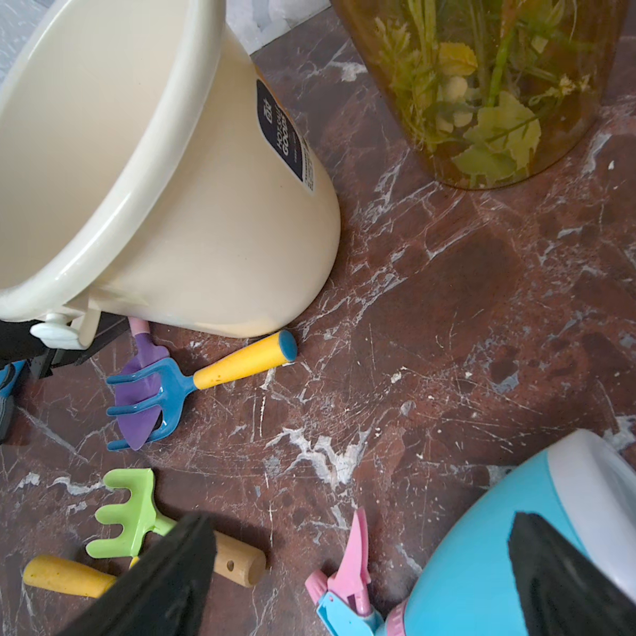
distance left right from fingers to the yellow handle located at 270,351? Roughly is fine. left by 8 cm
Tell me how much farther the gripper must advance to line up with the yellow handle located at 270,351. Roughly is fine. roughly 19 cm
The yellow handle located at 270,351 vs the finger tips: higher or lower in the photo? higher
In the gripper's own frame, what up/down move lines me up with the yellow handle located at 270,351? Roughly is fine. down by 6 cm
